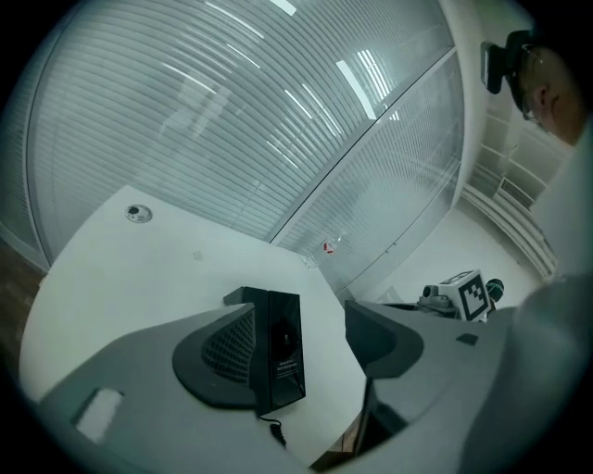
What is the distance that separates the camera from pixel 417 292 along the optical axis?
65.47 inches

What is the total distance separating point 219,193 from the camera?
0.402 metres

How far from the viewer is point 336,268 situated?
1050mm

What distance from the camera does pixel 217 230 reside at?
15.69 inches

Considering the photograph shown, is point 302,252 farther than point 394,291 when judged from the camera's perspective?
No

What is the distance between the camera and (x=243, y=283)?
13.00 inches

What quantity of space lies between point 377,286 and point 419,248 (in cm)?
93.2

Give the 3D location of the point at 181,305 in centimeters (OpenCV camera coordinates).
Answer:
(-20.3, 12.1, 18.7)

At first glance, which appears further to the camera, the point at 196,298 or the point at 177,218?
the point at 177,218

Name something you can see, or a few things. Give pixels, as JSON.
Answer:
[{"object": "table", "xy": [139, 268]}, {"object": "telephone", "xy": [278, 355]}]

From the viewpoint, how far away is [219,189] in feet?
1.286

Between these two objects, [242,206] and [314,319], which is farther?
[242,206]

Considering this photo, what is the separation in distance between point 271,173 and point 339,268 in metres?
0.874

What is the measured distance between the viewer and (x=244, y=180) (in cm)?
40.9

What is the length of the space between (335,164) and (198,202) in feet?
1.598

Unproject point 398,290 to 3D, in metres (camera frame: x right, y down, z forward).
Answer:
(1.556, 0.827, 1.804)

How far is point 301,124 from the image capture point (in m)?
0.358

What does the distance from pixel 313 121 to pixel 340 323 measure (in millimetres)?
708
